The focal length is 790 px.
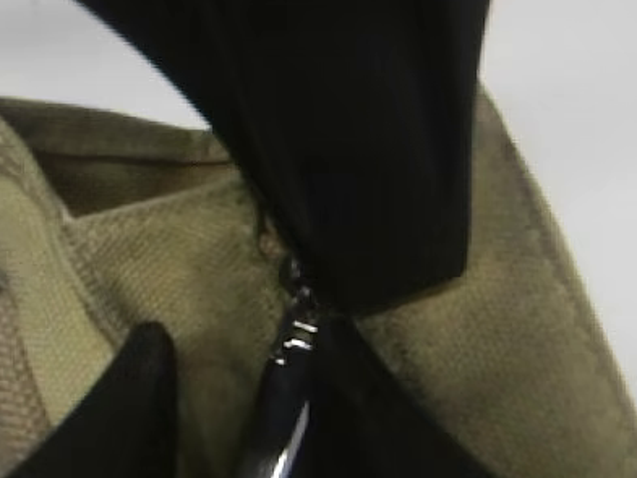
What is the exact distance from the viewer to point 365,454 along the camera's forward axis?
0.279 feet

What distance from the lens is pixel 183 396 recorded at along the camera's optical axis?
110mm

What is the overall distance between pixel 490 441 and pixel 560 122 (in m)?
0.243

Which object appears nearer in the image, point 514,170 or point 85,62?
point 514,170

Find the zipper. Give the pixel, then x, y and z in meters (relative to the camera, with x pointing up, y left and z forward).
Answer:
[277, 422], at (-0.026, 0.006, 0.113)

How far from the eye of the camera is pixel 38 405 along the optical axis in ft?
0.370

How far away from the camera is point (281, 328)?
0.378 feet

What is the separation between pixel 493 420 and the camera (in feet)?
0.386

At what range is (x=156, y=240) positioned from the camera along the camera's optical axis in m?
0.111

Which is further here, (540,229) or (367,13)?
(540,229)

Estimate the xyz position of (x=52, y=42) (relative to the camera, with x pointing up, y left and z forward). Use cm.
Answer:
(8.6, 11.6, 34.0)

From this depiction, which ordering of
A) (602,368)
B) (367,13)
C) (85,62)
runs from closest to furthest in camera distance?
(367,13) < (602,368) < (85,62)

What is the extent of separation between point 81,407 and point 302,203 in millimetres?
36

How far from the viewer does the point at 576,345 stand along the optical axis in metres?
0.113

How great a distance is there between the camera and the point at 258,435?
0.113 metres

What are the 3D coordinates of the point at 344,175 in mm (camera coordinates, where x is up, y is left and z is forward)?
(8, -3, 98)

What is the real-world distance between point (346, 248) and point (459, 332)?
2.4 centimetres

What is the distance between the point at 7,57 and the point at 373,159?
0.932ft
